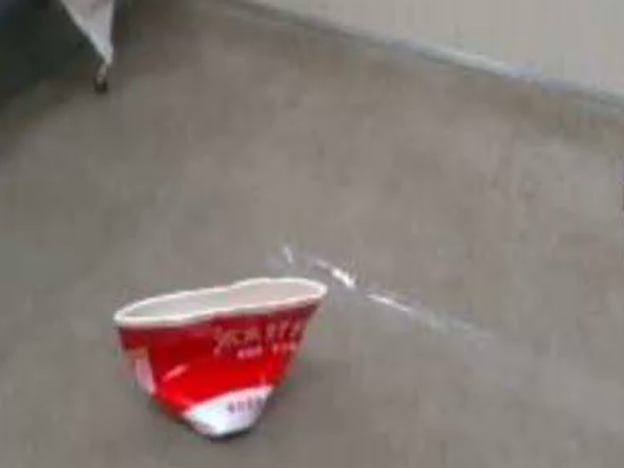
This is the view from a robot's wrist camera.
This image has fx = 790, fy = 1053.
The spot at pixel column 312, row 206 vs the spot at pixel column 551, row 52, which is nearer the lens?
The spot at pixel column 312, row 206 is nearer the lens.
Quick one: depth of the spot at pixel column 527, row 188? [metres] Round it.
Its depth is about 0.87 meters.
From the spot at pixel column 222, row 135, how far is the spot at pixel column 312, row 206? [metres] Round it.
0.15 meters or so.
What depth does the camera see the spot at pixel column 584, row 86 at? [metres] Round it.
Looks like 1.02 meters.
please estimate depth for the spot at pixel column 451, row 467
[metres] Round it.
Its depth is about 0.60 meters.
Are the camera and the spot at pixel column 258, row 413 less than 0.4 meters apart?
No
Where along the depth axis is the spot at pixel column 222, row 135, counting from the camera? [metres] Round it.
0.91 meters from the camera.
